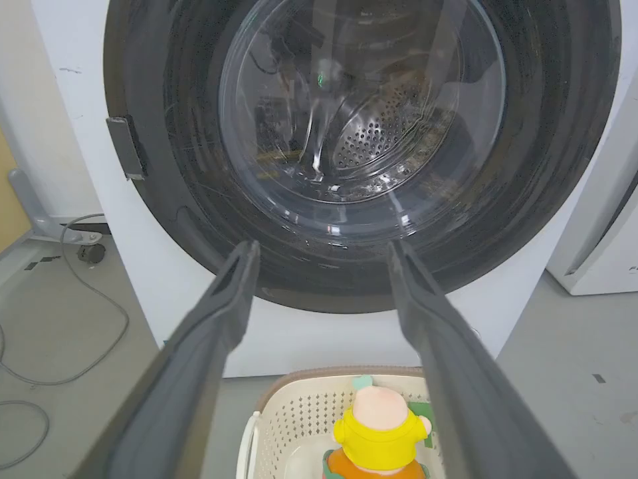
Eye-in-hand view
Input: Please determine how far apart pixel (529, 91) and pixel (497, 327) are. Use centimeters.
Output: Straight line: 40.0 cm.
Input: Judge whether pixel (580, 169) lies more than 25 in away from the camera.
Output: Nope.
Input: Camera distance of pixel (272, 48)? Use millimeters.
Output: Around 321 mm.
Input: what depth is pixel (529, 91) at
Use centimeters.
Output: About 30.5 cm from the camera.
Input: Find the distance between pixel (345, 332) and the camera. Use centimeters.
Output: Maybe 53.2 cm.
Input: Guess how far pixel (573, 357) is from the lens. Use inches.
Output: Roughly 25.6 in.
